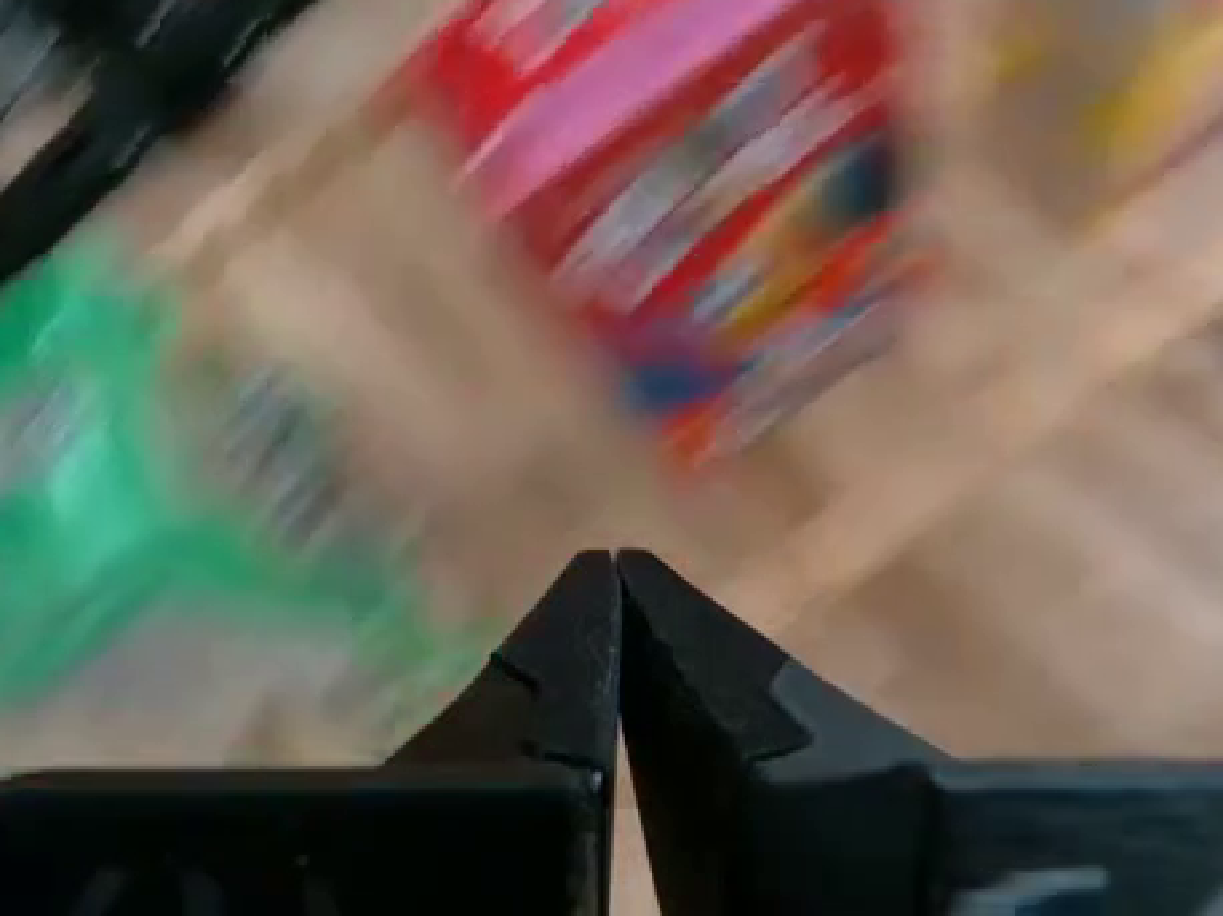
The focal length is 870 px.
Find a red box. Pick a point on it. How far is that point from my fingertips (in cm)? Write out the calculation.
Where the fingertips would meet: pixel (623, 582), depth ~ 10.9 cm
Red box: pixel (658, 89), depth ~ 11.9 cm
Ahead = object depth - fingertip depth = 11.9 - 10.9 = 1.0 cm
Right of the fingertips ~ 0.6 cm
Down from the fingertips ~ -6.6 cm
Total distance = sqrt(ahead**2 + right**2 + down**2) = sqrt(1.0**2 + 0.6**2 + (-6.6)**2) = 6.7 cm
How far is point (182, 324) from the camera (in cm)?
31.8
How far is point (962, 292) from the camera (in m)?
0.217
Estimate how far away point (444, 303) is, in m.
0.276
